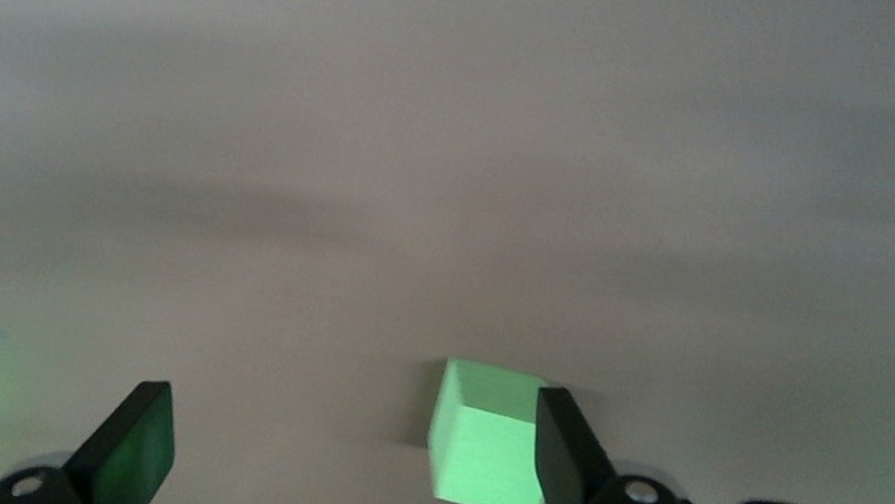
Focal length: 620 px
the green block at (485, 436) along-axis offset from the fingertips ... 6.5 in
